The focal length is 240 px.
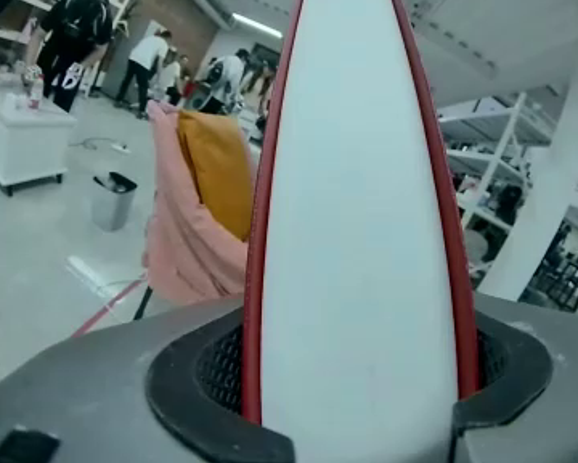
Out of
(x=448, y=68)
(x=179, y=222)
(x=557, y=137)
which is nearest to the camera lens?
(x=179, y=222)

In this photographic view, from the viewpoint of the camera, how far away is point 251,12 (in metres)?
3.59

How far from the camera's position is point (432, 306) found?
0.194 ft

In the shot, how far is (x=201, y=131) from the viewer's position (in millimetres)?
709

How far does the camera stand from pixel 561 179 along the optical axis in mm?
1038

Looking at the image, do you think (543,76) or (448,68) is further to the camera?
(448,68)

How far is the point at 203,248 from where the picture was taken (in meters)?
0.71

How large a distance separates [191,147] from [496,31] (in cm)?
293.4

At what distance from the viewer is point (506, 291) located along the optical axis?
140.7 cm

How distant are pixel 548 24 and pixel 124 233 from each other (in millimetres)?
3634

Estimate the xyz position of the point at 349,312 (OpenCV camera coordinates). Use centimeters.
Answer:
(1.5, 2.2, 6.5)

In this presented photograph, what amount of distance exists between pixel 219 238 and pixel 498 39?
310.9 cm

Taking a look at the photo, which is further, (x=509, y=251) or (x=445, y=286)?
(x=509, y=251)

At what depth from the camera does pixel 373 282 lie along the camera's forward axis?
6.4cm

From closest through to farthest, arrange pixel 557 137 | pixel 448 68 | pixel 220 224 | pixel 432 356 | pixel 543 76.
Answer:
pixel 432 356 → pixel 220 224 → pixel 557 137 → pixel 543 76 → pixel 448 68

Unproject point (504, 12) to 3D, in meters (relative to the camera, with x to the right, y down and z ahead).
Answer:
(1.856, -1.876, 1.017)

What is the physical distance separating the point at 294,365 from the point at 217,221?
0.77 meters

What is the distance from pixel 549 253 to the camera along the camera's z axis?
95.96 inches

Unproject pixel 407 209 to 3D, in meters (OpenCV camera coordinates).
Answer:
(0.034, -0.005, 0.064)

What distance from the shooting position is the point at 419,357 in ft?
0.19

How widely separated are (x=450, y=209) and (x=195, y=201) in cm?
71.2

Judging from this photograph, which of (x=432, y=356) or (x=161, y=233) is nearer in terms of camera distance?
(x=432, y=356)

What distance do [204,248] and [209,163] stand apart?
0.858 feet
